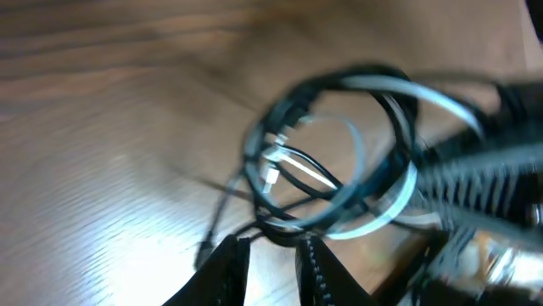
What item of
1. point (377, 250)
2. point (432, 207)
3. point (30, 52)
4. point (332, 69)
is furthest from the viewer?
point (377, 250)

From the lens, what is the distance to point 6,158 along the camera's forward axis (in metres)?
0.18

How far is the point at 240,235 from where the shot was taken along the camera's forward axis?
274 mm

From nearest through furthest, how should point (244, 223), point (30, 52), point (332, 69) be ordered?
point (30, 52) < point (244, 223) < point (332, 69)

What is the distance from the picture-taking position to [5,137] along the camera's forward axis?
0.18 m

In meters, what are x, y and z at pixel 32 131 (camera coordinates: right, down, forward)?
(-0.165, -0.015, 0.187)

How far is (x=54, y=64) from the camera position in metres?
0.19

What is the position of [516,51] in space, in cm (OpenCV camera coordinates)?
(52.5, -22.0, 59.1)

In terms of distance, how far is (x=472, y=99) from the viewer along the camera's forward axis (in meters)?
0.50

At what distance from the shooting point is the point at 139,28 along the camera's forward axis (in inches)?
8.51

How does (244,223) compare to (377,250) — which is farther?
(377,250)

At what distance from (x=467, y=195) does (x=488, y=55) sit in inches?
21.46

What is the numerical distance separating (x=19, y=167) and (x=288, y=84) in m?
0.23

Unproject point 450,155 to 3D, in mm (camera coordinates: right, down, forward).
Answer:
(86, 1, 132)

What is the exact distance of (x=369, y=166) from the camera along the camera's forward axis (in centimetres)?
36.6

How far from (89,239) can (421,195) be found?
9.06 inches

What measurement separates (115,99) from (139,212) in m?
0.09

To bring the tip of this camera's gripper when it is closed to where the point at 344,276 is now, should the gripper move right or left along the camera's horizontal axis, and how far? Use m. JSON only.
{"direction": "right", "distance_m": 0.018}

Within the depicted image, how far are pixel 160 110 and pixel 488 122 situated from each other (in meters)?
0.22

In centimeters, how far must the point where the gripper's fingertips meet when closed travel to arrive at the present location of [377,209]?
7.7

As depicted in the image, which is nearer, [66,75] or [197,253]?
[66,75]

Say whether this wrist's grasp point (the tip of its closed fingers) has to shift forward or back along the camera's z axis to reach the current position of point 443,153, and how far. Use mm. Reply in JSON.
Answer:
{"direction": "forward", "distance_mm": 40}

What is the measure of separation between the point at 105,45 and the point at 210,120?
0.10 metres

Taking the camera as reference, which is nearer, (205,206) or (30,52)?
(30,52)

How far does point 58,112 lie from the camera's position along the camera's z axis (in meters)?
0.19

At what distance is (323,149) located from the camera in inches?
12.70

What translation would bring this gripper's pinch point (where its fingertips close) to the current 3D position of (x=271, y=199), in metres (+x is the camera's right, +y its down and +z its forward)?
(-0.001, 0.015, 0.196)
